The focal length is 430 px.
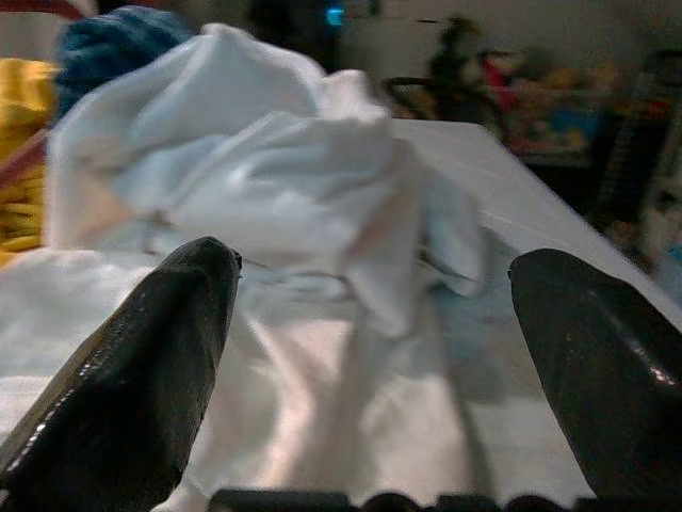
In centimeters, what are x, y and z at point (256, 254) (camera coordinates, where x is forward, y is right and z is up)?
(19.9, -3.9, -0.2)

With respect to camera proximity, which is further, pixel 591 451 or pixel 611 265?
pixel 611 265

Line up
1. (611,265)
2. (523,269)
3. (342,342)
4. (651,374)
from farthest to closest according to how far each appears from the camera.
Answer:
(611,265) > (342,342) > (523,269) > (651,374)

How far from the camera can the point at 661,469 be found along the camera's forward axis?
60 mm

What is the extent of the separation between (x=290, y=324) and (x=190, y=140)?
9.8cm

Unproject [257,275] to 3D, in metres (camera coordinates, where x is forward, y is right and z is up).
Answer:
(0.201, -0.038, -0.012)

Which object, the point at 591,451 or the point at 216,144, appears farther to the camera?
the point at 216,144

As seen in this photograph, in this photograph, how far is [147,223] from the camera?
0.666 ft

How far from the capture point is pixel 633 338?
6.5 centimetres

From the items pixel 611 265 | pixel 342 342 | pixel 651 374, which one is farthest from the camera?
pixel 611 265

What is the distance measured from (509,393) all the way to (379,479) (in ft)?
0.248

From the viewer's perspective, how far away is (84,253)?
20.0 centimetres

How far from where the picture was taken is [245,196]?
192mm

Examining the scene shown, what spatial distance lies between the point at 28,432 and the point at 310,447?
0.103 meters

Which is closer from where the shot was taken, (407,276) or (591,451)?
(591,451)

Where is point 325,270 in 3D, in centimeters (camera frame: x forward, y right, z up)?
(19.5, -0.7, -0.9)

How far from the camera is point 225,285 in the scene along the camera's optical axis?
0.089 m

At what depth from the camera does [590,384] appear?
0.239ft

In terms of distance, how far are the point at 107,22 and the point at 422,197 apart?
0.576 ft

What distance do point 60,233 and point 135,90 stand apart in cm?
7.6

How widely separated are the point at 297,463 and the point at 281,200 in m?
0.105

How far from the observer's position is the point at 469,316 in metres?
0.241

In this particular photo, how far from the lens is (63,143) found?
7.50 inches
